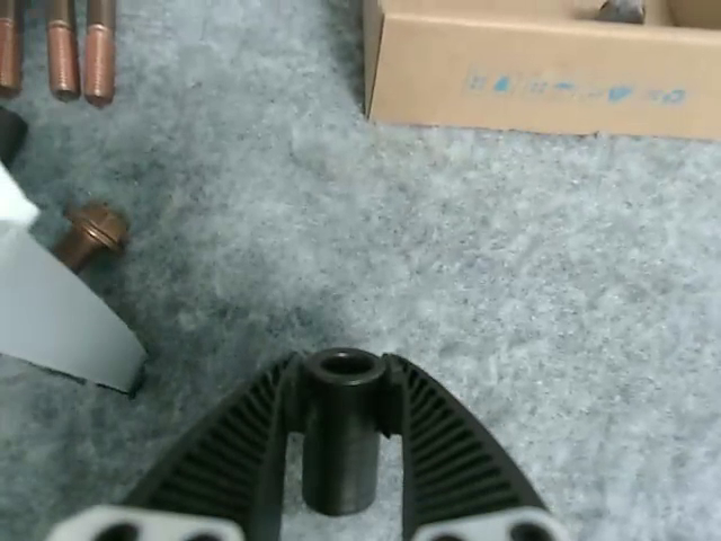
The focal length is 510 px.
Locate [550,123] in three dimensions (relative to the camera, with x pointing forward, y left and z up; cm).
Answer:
(20.1, -7.0, 5.8)

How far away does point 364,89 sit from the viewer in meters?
0.205

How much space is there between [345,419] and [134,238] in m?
0.104

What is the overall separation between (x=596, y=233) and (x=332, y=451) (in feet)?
0.445

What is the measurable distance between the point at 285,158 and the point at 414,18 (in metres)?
0.066

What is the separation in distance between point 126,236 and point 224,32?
97mm

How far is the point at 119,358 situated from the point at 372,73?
12.3 centimetres

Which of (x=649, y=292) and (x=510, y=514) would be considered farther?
(x=649, y=292)

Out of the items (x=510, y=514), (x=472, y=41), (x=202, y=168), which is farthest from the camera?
(x=202, y=168)

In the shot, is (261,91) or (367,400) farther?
(261,91)

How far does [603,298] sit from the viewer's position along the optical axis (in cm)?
18.2

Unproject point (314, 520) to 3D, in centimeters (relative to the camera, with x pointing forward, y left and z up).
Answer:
(14.4, 1.6, -7.0)

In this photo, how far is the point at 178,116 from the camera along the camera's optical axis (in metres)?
0.189

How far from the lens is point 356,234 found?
17.9cm

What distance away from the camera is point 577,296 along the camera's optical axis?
0.595ft

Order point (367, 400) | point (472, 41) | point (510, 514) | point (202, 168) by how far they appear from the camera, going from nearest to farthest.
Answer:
1. point (510, 514)
2. point (367, 400)
3. point (472, 41)
4. point (202, 168)

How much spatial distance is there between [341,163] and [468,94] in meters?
0.052

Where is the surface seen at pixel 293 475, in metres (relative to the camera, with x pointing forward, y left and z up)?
(0.147, 0.023, -0.059)

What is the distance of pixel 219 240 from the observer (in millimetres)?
172

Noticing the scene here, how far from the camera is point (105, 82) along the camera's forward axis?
0.610 ft

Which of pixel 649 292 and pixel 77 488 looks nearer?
pixel 77 488

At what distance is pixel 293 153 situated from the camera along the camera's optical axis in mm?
189

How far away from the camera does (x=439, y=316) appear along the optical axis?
17.2 centimetres
